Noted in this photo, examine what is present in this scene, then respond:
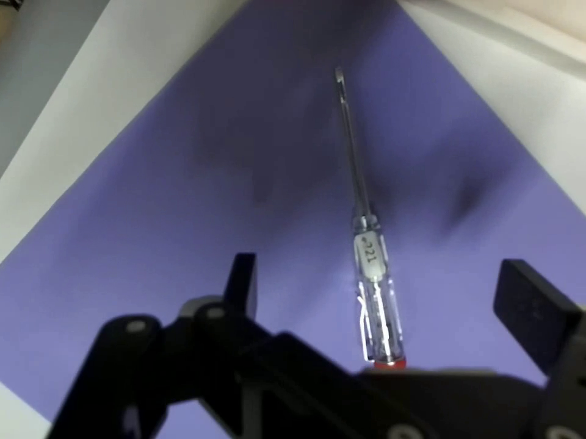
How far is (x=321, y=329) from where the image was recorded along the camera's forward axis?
0.714 feet

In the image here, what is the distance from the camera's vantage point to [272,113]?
0.652 feet

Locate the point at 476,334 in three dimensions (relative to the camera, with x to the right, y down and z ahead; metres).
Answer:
(0.089, 0.056, 0.218)

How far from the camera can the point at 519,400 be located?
8.8 centimetres

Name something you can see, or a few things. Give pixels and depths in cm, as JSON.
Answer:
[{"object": "pen", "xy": [372, 263], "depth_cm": 20.1}]

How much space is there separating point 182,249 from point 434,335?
0.422ft

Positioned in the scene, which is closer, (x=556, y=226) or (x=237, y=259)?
(x=237, y=259)

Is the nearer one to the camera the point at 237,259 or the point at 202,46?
the point at 237,259

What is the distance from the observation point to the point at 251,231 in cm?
20.9

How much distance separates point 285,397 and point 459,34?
0.565ft

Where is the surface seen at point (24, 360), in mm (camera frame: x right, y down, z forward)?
(-133, 70, 222)

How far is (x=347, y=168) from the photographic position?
20.3cm

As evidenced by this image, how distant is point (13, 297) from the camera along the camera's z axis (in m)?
0.216

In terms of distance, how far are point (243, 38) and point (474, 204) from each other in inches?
5.00

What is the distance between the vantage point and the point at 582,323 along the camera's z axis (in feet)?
0.373

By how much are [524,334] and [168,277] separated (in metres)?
0.151

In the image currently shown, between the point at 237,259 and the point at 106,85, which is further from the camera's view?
the point at 106,85

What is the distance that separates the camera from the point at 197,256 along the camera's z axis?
21.1 centimetres
